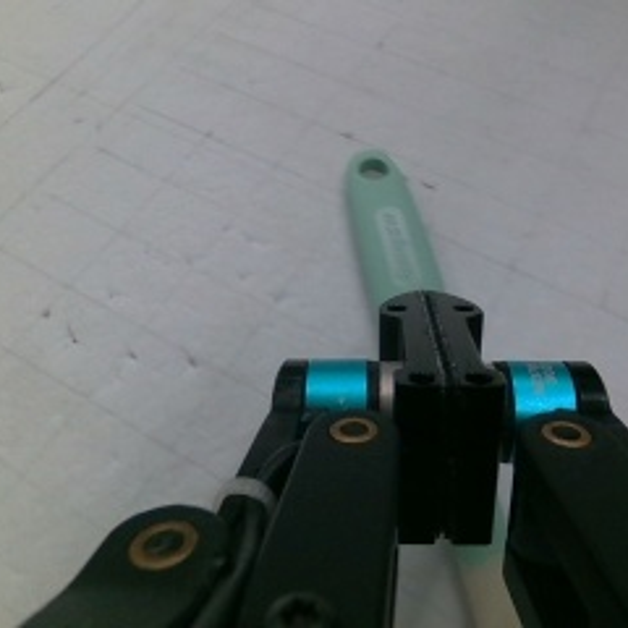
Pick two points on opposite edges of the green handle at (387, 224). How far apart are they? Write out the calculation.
True size ≈ 1.7 cm
Opposite edges: (354, 234), (417, 216)
Size in the image = √((417 - 354)² + (234 - 216)²) = 66 px
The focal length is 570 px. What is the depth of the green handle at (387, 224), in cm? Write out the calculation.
Distance = focal length × true size / size in the image = 570 × 1.7 / 66 = 14.7 cm
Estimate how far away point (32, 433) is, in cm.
12.4
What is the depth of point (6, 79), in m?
0.176
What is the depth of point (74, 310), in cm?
13.9
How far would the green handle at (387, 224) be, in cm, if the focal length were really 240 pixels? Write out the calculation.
Distance = focal length × true size / size in the image = 240 × 1.7 / 66 = 6.2 cm
